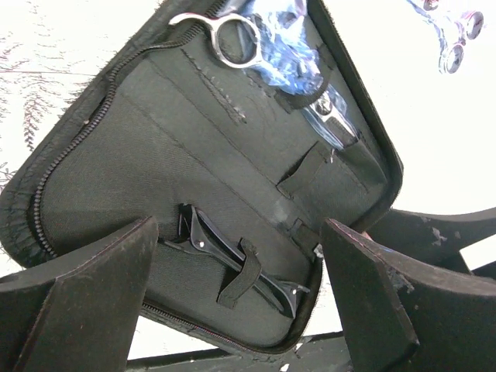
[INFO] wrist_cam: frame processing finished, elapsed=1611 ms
- Exercise: find the lateral displacement from the fingertips to the point seen at (232, 260). Report lengths in cm.
= left 0.5
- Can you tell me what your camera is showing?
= An open black zip case lies on a white surface, holding a slim black tool under a strap and metal scissors next to clear plastic wrapping, with dark gripper fingers in the foreground.
- Should you shift left or right to be lined up with the pouch seen at (155, 155)?
= left
- Along the direction of approach, how far does the point seen at (232, 260) lie ahead of the tips (cm)? Number only.
= 0.9
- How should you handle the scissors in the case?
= Grasp them by the finger loops and keep the blades pointed away from people.
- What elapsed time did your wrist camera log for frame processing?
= 1611 ms
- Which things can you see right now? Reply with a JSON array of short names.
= ["open black zip case", "scissors with silver handles", "clear plastic wrapping", "slim black tool held by a strap", "black elastic loops", "white surface", "dark gripper fingers"]
- From the tips of the fingers, how far forward along the approach axis is the pouch seen at (155, 155) (cm)? Number only.
= 3.2
